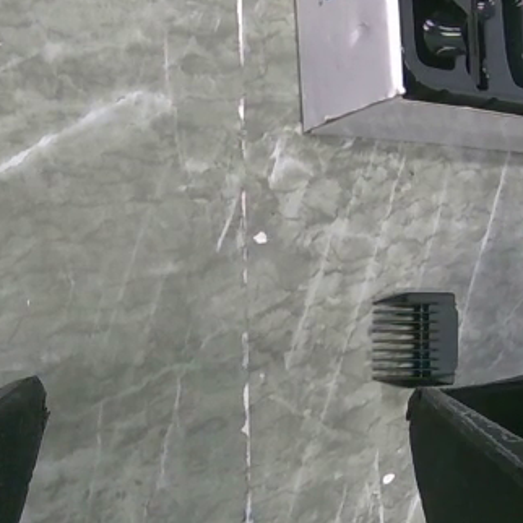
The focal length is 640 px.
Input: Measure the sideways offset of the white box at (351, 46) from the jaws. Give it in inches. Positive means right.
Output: 1.8
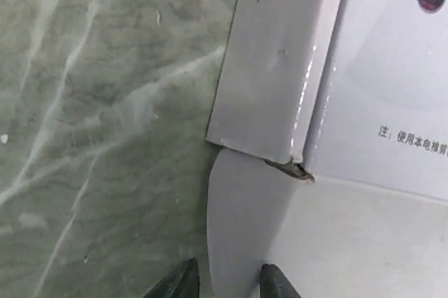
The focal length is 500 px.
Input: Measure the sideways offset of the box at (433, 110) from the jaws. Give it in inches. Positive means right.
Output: 2.6
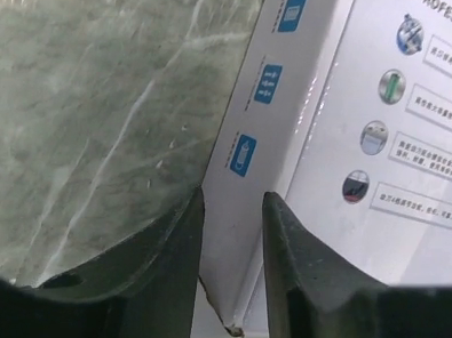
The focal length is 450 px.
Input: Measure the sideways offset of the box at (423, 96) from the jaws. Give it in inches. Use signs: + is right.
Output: 2.9
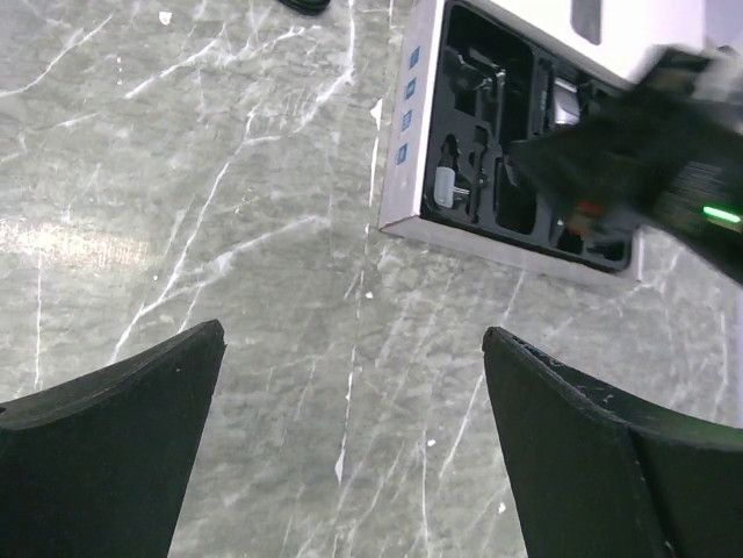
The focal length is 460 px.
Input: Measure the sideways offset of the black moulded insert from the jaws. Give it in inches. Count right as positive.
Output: 5.2
